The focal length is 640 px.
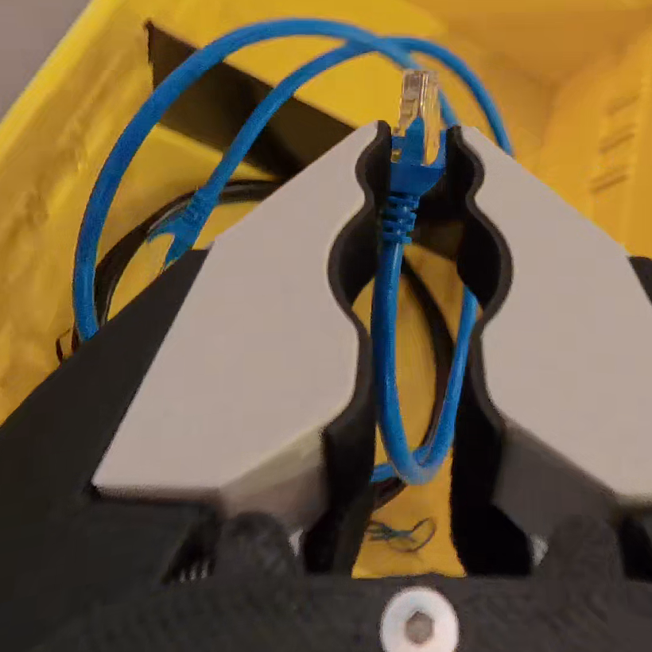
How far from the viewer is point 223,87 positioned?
0.240m

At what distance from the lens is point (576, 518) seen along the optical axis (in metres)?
0.063

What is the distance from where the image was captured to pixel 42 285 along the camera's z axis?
0.822 ft

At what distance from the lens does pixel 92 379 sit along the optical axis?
82 millimetres

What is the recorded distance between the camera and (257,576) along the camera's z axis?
0.198 feet

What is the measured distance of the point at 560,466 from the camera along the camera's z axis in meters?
0.068
